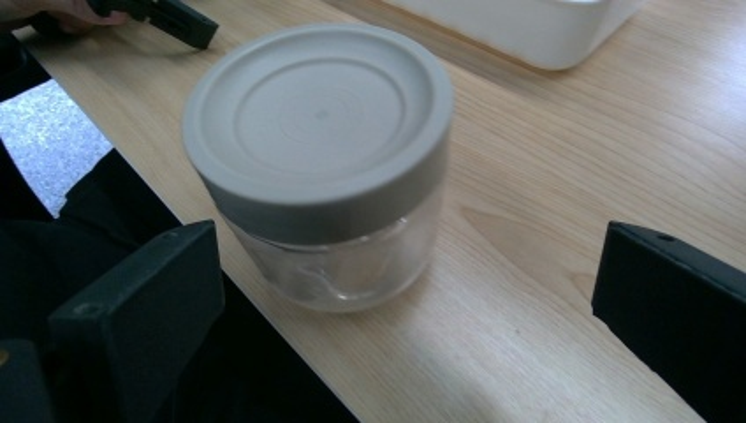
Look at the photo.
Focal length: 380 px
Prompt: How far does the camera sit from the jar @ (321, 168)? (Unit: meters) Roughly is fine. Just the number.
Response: 0.10

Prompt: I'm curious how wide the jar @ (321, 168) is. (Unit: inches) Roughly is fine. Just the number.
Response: 3

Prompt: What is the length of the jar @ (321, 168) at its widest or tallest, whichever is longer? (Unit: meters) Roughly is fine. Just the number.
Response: 0.10

